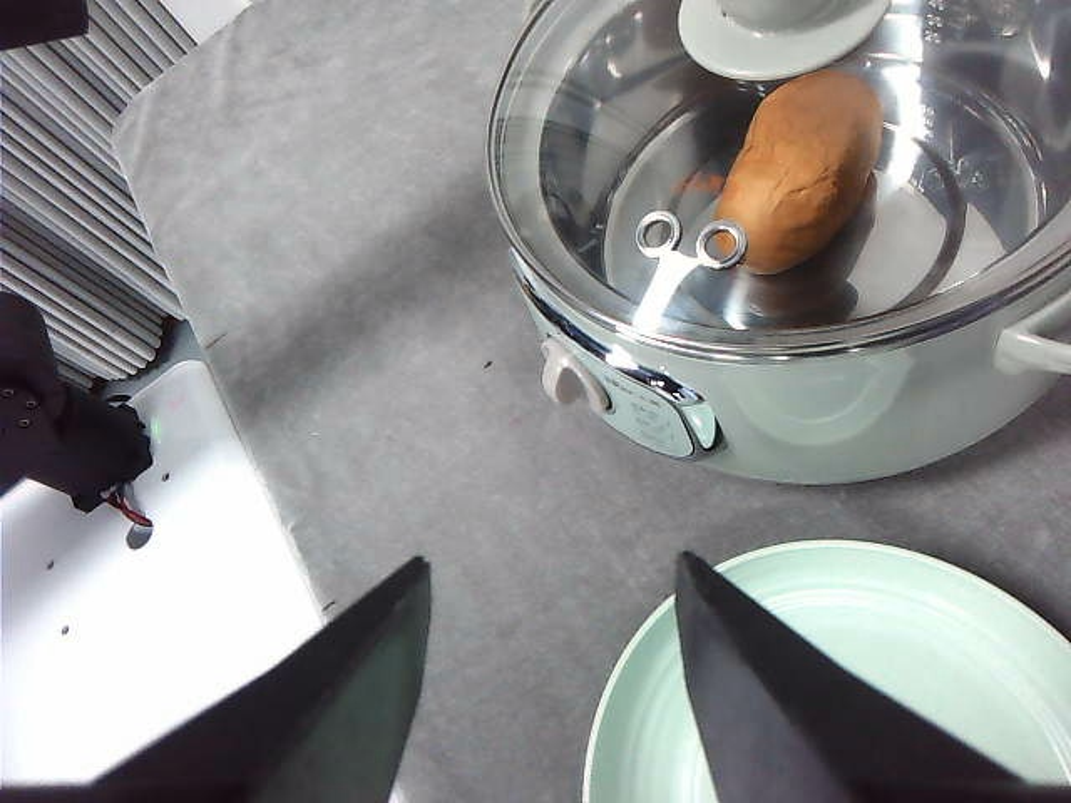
1. After the wrist spins the camera 180 degrees about its viewing axis, where does the green plate at (931, 634) appear, left or right?
left
2. Sliding the camera sideways to centre the green plate at (931, 634), which way should it move, left or right?
right
3. To remove the orange-brown oval potato from the shot by discarding one half, left or right, which half goes?
right
